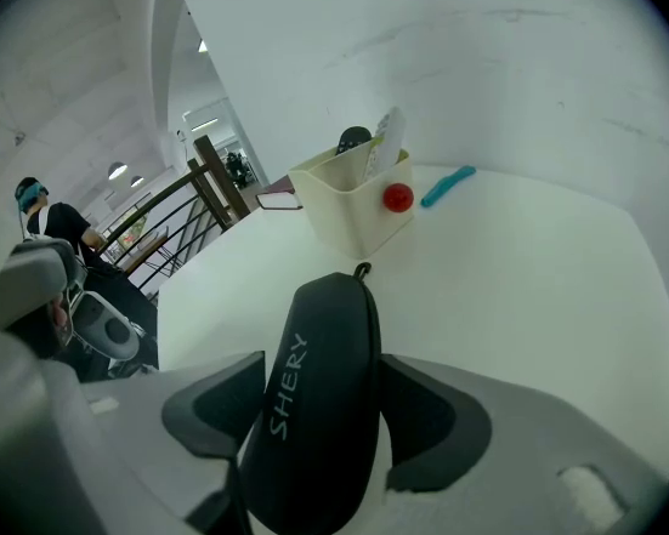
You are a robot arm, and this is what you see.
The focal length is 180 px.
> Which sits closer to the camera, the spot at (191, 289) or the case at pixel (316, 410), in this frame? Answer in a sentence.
It's the case at pixel (316, 410).
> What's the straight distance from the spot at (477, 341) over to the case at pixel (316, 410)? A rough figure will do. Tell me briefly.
Somewhere around 121 millimeters.
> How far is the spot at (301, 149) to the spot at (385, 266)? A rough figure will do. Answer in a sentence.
That's roughly 577 millimeters.
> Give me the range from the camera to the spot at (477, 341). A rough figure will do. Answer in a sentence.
The depth is 112 millimeters.
